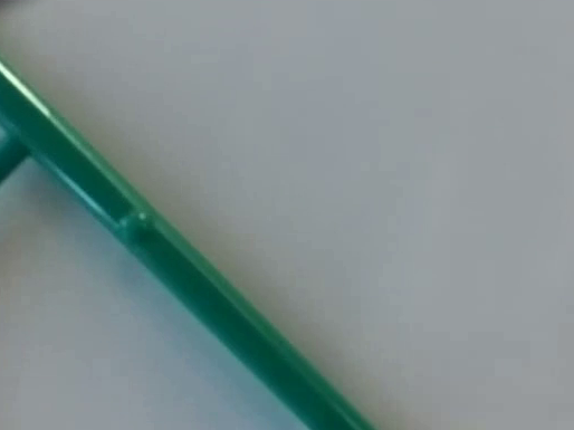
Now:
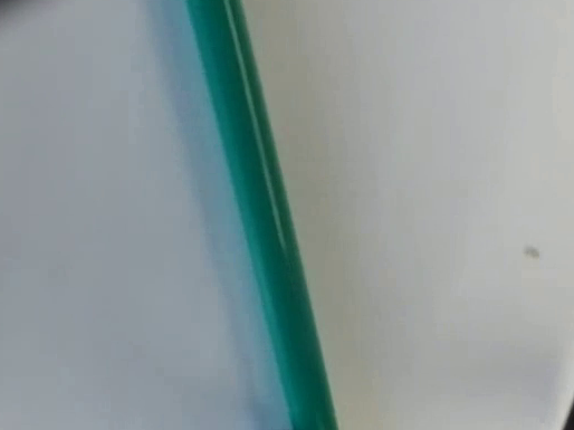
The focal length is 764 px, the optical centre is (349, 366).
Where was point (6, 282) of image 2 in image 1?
out of view
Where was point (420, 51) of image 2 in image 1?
out of view
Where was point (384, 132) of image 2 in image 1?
out of view
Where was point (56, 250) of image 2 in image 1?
out of view
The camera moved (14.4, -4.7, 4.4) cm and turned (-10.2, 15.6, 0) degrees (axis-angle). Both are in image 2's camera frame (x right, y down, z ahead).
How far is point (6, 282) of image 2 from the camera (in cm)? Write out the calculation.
Same point in image 1: out of view, so can't triangulate
Depth by eye ~ 13.3 cm
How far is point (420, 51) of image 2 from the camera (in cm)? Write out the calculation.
Same point in image 1: out of view, so can't triangulate
Depth by eye ~ 14.5 cm
